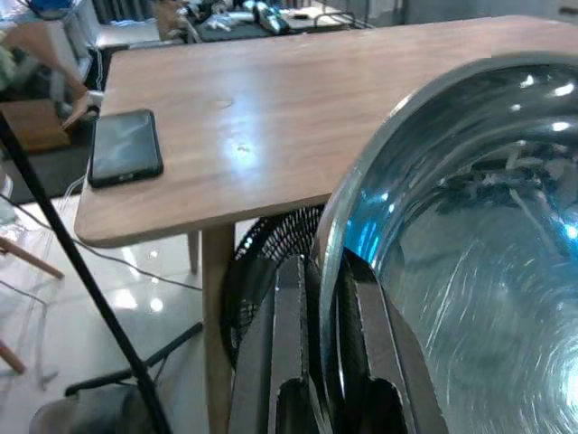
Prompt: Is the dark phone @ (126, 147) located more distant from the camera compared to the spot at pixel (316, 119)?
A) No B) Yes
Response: A)

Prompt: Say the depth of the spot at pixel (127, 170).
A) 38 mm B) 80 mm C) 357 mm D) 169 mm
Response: C)

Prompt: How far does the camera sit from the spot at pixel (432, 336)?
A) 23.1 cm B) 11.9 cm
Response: B)

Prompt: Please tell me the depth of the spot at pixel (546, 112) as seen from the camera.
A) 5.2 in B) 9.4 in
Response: A)

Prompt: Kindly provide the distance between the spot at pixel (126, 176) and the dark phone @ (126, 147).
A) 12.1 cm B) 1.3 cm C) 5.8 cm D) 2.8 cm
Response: C)

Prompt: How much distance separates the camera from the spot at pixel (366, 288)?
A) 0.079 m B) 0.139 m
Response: A)

